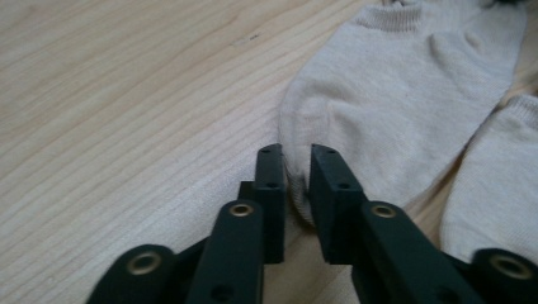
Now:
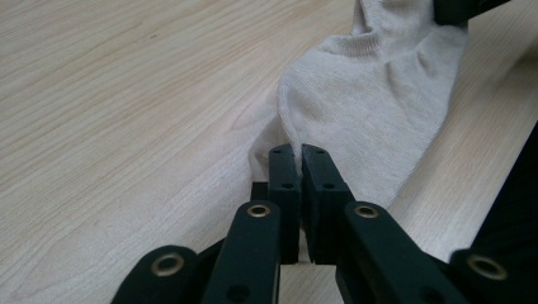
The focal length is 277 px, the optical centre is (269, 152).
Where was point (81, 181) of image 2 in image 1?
hidden
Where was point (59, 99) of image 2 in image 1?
[142, 127]
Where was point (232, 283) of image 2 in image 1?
on the gripper
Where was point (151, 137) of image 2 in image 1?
hidden
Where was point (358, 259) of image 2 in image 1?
on the gripper
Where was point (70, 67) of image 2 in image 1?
[153, 80]
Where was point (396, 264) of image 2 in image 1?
on the gripper
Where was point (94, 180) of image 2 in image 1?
hidden
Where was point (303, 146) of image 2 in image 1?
moved
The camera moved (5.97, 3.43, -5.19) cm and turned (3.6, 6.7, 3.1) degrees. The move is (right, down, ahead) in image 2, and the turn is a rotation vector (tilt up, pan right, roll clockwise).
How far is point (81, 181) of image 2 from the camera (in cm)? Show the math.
In image 1: hidden, so can't triangulate
Estimated depth ≈ 15.0 cm
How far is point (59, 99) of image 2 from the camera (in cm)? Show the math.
In image 1: (142, 127)
Lens distortion: small
Without the rotation = (142, 127) rotated by (-3.6, -6.7, -3.1) degrees = (100, 152)
Disparity in y = 152 - 99 = 53 px
Pixels from centre = 152 - 152 = 0 px
Depth = (focal length * move down - pixels from centre * move ahead) / disparity = (277 * 3.43 - 0 * (-5.19)) / 53 = (950.11 - 0) / 53 = 950.11 / 53 = 17.9 cm
